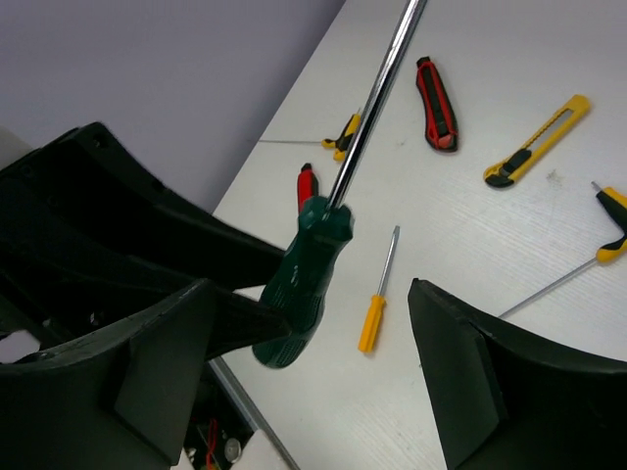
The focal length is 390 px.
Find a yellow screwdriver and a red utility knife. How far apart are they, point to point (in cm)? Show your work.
Yellow screwdriver: pixel (377, 304), depth ≈ 45.7 cm
Red utility knife: pixel (436, 103), depth ≈ 49.4 cm
Difference in the image plane ≈ 26.4 cm
Depth difference = 49.4 - 45.7 = 3.7 cm
Straight-line distance = sqrt(difference in the image plane^2 + depth difference^2) = sqrt(26.4^2 + 3.7^2) = 26.7 cm
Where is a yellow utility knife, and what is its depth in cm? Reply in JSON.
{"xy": [537, 142], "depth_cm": 41.7}
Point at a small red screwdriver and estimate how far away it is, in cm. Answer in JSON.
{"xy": [306, 186], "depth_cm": 58.2}
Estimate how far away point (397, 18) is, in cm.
60.8
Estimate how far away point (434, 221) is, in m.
0.463
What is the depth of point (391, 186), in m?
0.515
